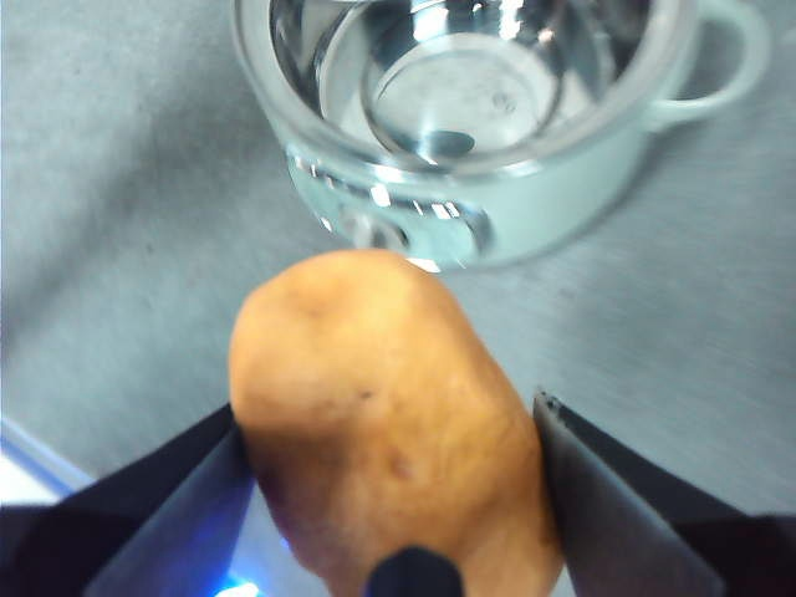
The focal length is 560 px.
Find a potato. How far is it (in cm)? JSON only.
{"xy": [392, 440], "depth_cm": 9.3}
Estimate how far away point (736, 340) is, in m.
0.349
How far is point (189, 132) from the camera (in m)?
0.444
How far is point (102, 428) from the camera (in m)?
0.389
